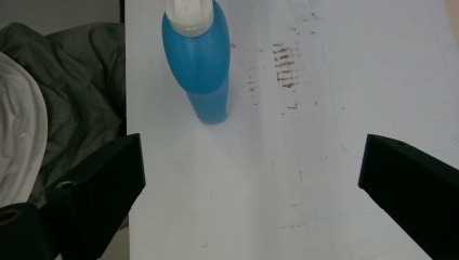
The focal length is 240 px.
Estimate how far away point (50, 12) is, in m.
1.076
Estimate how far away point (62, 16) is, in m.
1.072
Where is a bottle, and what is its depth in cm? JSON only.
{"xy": [195, 26], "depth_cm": 16.4}
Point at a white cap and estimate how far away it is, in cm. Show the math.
Pixel: (188, 13)
Edge pixels: (168, 18), (212, 18)
Size in the image = 212 - 168 = 44 px
Physical size: about 3.1 cm
Distance = focal length * physical size / size in the image = 240 * 3.1 / 44 = 16.9 cm
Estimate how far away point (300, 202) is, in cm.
31.8
